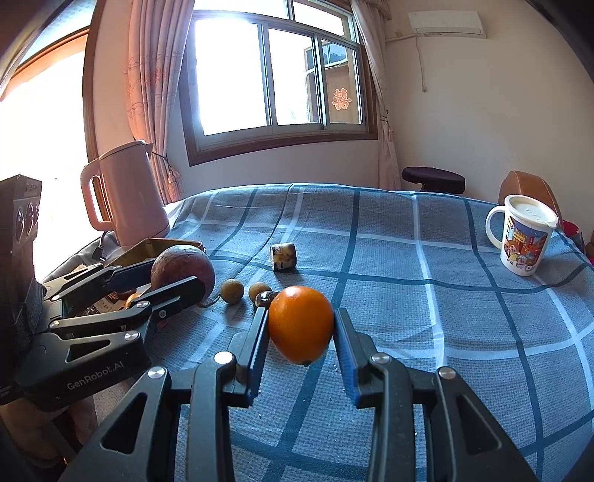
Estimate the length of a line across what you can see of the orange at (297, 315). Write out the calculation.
Physical size: about 3.9 cm
Endpoints: (284, 288), (318, 358)
Apparent size = sqrt((318 - 284)^2 + (358 - 288)^2) = 78 px
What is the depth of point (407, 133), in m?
1.98
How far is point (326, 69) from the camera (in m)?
1.43
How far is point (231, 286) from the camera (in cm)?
23.8
